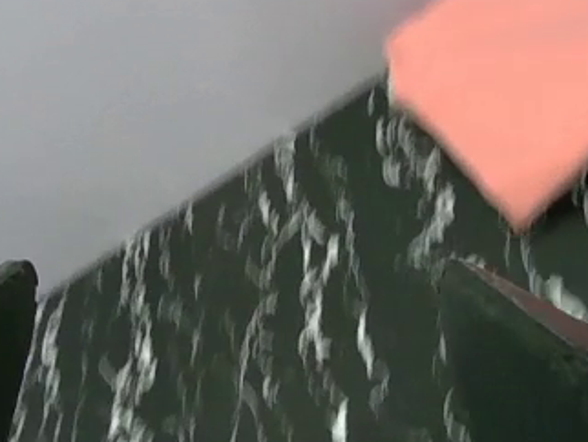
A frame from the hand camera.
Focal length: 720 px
**Is pixel (110, 269) more distant from the camera than 2000 mm?**
No

**Could you work out the distance between pixel (386, 189) and pixel (110, 269)? Reply in plain English.**
Close to 345 mm.

**From the camera, how far is pixel (386, 189)? Reply in plain English.**
Close to 611 mm.

**How far away does pixel (243, 296) sit from the point where this was shot? Reply in plain English.**
The depth is 642 mm.

**Estimate the true distance between pixel (64, 168) and pixel (535, 115). Reply in plain English.**
approx 496 mm

